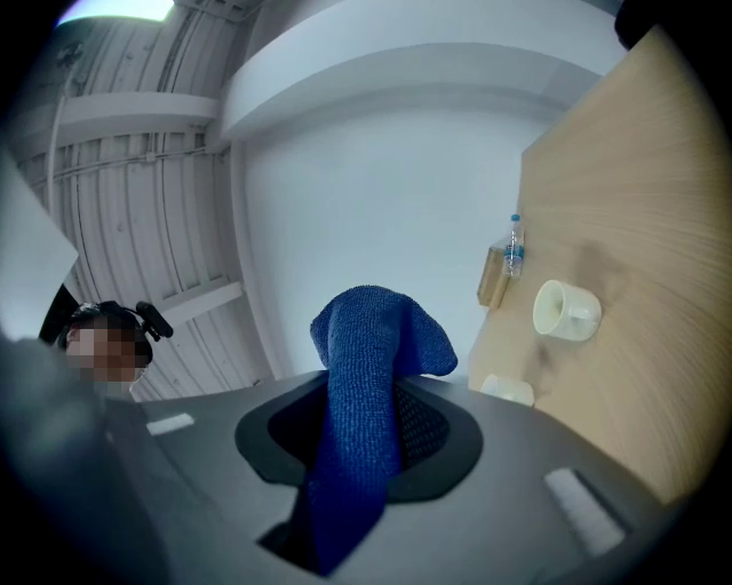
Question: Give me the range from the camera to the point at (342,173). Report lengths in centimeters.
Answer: Roughly 80 centimeters from the viewpoint.

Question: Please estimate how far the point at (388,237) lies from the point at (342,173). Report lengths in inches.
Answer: Best guess: 16 inches.

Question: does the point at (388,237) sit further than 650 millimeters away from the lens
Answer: yep

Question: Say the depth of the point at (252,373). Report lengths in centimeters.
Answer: It's roughly 204 centimeters from the lens.

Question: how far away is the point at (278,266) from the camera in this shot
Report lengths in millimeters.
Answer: That's 1283 millimeters.

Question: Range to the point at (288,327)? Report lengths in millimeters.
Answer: 1525 millimeters from the camera.

